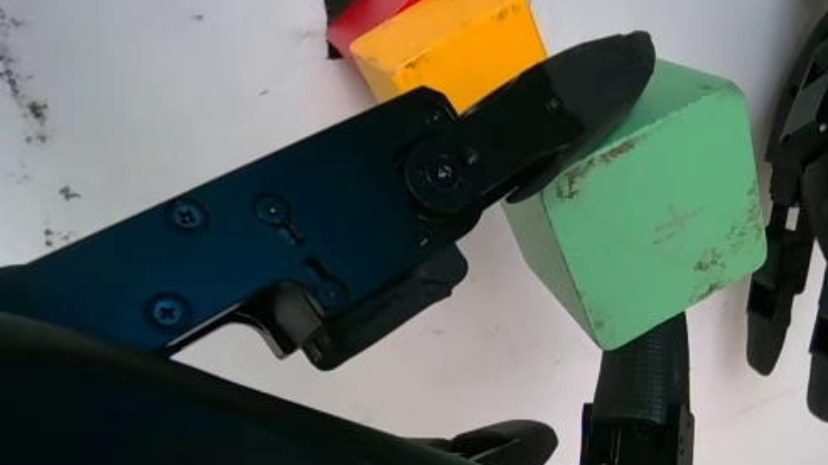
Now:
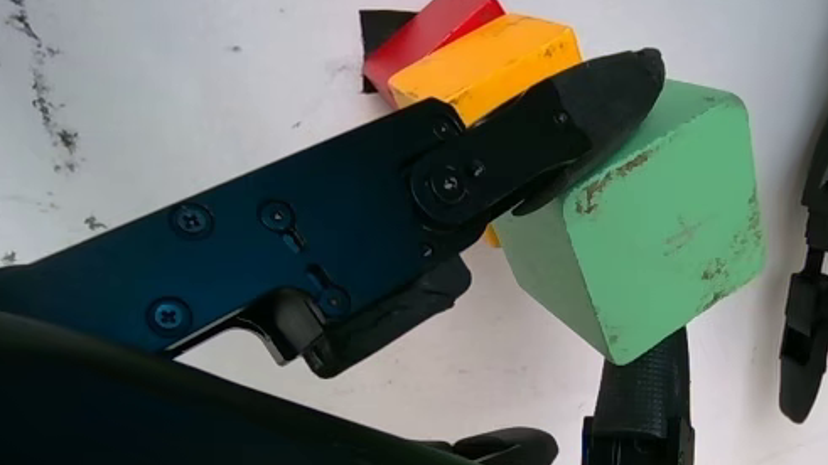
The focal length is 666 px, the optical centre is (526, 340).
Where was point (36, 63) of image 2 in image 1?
[0, 35]
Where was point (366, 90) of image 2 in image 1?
[331, 56]
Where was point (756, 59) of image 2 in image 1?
[717, 17]
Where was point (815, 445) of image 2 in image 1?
[784, 398]
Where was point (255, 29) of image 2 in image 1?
out of view
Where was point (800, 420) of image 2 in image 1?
[766, 372]
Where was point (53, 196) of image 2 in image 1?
[26, 168]
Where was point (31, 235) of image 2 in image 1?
[6, 206]
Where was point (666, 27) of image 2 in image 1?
out of view
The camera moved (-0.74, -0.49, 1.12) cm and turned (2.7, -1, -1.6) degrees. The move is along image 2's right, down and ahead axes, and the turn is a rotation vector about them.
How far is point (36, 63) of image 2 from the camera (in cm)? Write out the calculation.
In image 1: (0, 35)
Lens distortion: small
With the camera's turn undone = (0, 35) rotated by (-2.7, 1, 1.6) degrees = (37, 62)
Disparity in x = 37 − 36 = 1 px, too small to triangulate
Estimated depth ≈ 21.5 cm
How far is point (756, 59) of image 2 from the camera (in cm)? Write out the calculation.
In image 1: (717, 17)
Lens distortion: small
With the camera's turn undone = (717, 17) rotated by (-2.7, 1, 1.6) degrees = (734, 59)
Disparity in x = 734 − 756 = -22 px
Pixels from centre = 734 − 526 = 208 px
Depth = (focal length × move right − pixels from centre × move ahead) ÷ disparity = (666 × (-0.74) − 208 × 1.12) ÷ (-22) = (-492.84 − 232.96) ÷ (-22) = -725.8 ÷ (-22) = 33.0 cm
